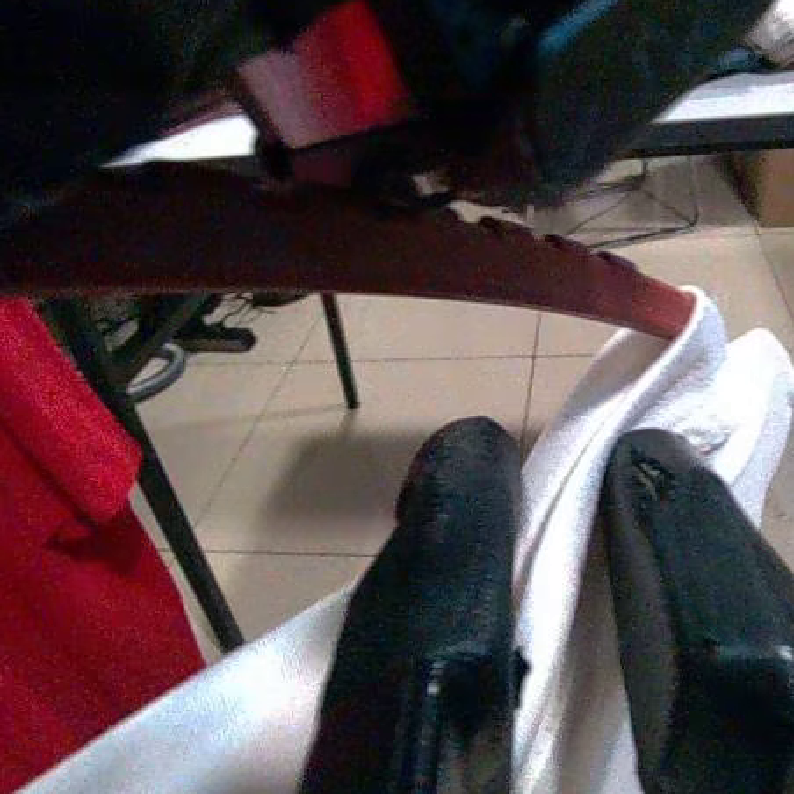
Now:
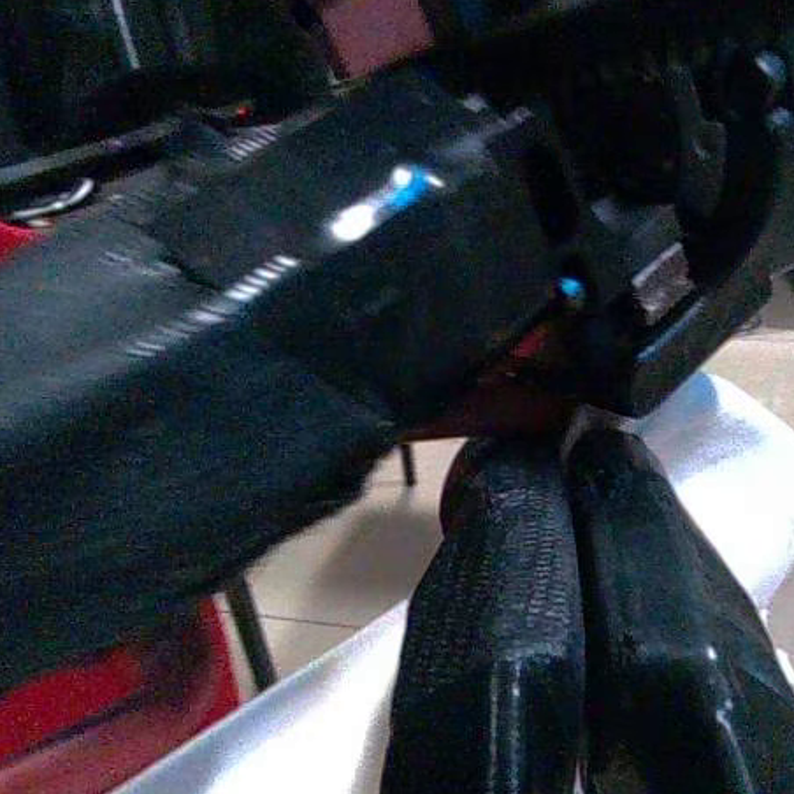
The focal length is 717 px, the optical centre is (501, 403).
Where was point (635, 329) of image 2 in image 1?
moved
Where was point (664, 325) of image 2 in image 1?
moved
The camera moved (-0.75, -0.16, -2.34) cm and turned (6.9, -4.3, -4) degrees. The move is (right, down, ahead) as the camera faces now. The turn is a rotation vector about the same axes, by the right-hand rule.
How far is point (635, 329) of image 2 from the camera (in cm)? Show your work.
Match in image 1: it moved, so can't triangulate
Depth by eye ≈ 8.6 cm
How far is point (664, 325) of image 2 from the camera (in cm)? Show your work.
Match in image 1: it moved, so can't triangulate
Depth by eye ≈ 8.7 cm
